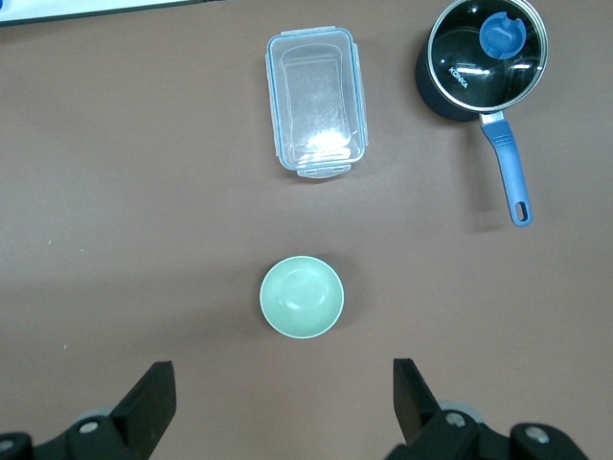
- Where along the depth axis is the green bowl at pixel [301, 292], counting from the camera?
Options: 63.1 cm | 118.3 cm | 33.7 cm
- 63.1 cm
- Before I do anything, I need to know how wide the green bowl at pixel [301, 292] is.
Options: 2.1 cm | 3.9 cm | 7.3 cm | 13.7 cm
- 13.7 cm
